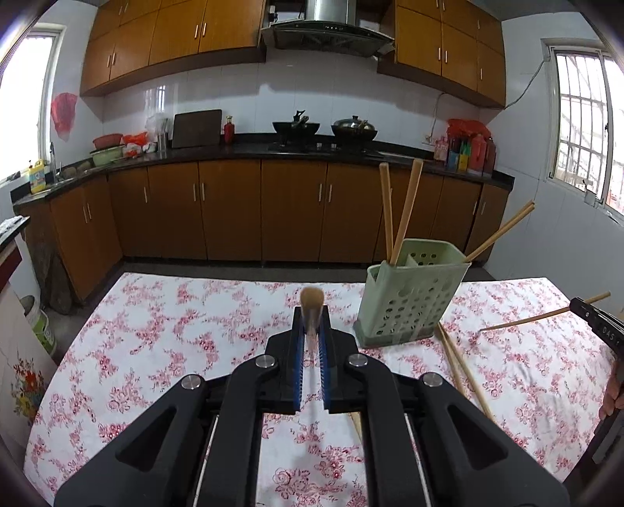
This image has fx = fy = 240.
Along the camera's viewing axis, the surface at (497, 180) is 4.8 feet out.
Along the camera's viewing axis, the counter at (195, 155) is 3.9 feet out.
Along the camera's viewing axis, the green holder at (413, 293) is 0.9 feet out.
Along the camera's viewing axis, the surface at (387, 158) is 4.6 feet out.
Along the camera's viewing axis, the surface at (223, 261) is 5.2 feet out.
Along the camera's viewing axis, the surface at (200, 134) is 5.0 feet out.
